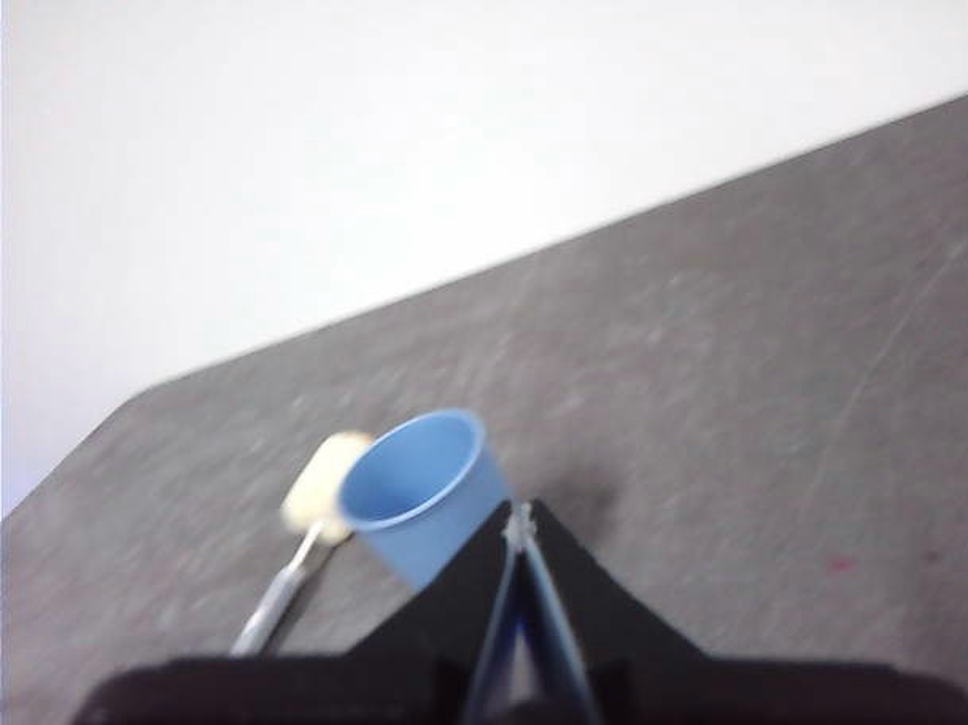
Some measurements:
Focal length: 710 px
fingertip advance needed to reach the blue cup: 6 in
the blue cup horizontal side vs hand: left
